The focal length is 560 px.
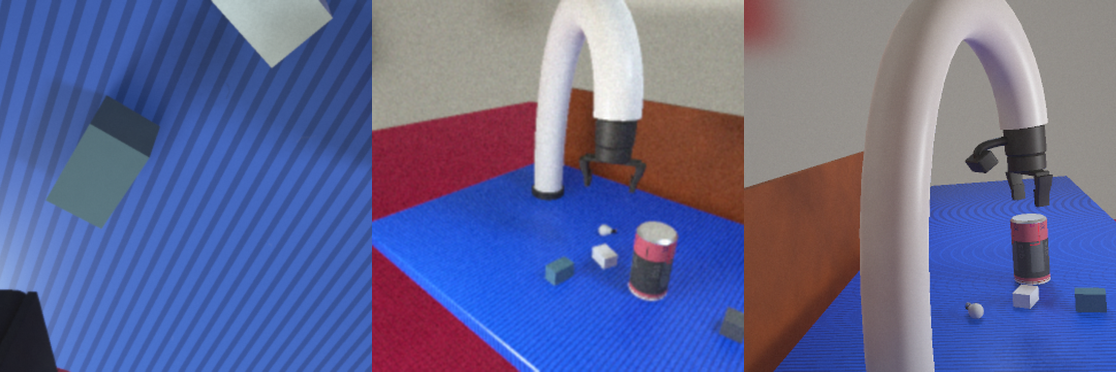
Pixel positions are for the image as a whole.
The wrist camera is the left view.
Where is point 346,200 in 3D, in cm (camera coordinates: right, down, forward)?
(7.9, 0.7, 27.2)

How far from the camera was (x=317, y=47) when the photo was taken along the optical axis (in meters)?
0.232

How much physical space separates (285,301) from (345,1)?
0.167 meters

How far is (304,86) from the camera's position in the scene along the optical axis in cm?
24.3

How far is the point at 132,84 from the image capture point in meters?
0.252

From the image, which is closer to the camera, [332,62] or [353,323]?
[332,62]

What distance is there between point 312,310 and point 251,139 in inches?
4.52

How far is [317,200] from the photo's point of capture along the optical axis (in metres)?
0.273

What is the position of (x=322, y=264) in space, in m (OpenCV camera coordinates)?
(0.073, 0.042, 0.295)

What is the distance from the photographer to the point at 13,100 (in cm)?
26.4

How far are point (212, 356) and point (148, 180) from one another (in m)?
0.130

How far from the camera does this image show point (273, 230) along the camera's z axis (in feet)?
0.941

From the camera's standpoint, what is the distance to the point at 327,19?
0.203 metres

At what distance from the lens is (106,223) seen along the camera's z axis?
29.6cm

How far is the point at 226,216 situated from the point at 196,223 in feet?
0.054
